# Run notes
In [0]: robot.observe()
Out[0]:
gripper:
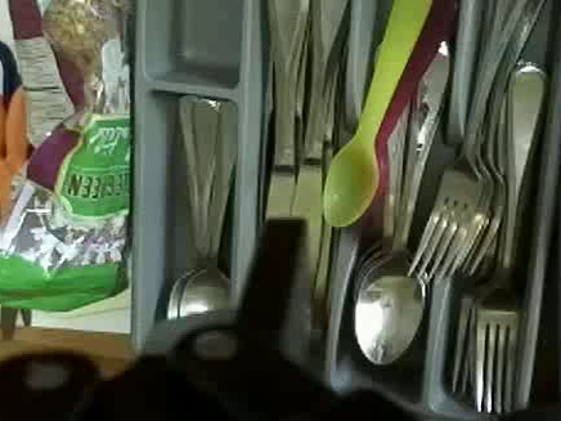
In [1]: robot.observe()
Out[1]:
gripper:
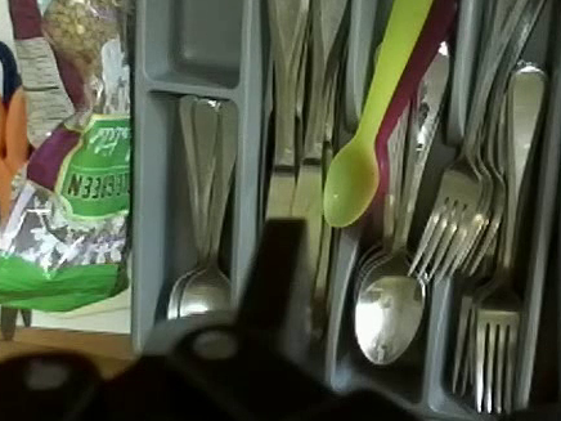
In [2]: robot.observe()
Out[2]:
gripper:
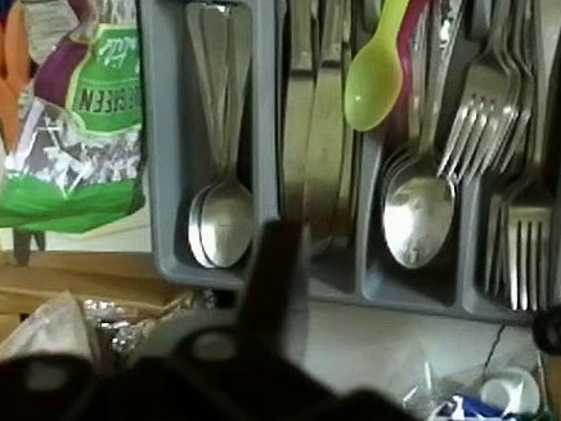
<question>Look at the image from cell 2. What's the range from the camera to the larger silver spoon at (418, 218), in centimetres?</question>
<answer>55.0cm</answer>
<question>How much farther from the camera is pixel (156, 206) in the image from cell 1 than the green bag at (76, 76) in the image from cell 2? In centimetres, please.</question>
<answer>9.4cm</answer>
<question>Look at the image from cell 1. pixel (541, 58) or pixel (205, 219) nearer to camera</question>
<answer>pixel (541, 58)</answer>
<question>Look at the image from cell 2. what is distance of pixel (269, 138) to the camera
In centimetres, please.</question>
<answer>57.0cm</answer>
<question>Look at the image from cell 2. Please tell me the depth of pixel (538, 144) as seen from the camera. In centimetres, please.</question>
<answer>53.0cm</answer>
